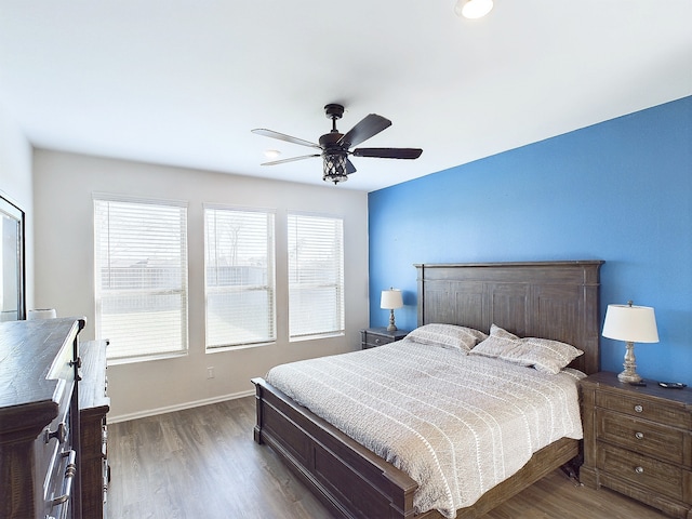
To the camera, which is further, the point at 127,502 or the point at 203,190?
the point at 203,190

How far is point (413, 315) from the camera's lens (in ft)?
15.8

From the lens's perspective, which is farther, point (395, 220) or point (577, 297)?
point (395, 220)

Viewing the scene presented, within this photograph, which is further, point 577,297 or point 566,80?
point 577,297

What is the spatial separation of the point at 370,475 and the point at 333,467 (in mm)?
388

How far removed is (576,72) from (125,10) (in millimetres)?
2383

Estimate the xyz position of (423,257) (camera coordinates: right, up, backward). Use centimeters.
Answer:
(98, 2, -466)

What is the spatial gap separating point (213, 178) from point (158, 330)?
1.78 m

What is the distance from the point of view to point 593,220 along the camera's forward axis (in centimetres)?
305

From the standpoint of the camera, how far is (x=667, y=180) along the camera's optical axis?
264 centimetres

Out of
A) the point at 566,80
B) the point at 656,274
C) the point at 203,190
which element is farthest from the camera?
the point at 203,190

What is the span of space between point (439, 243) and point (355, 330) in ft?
6.02

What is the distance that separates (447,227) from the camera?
171 inches

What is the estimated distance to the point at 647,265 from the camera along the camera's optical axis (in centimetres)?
273

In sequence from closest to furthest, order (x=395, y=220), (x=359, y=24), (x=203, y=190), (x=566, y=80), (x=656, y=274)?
(x=359, y=24) < (x=566, y=80) < (x=656, y=274) < (x=203, y=190) < (x=395, y=220)

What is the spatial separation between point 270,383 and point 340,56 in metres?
2.48

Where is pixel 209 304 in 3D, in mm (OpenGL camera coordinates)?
(-1577, -518, -4250)

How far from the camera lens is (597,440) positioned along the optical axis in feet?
8.46

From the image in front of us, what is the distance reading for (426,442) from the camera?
1882 mm

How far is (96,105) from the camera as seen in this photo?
2.51 m

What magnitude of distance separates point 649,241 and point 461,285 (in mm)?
1699

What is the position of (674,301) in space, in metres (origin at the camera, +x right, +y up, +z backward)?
(2.32, -0.29, -2.61)

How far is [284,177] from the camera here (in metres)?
4.54
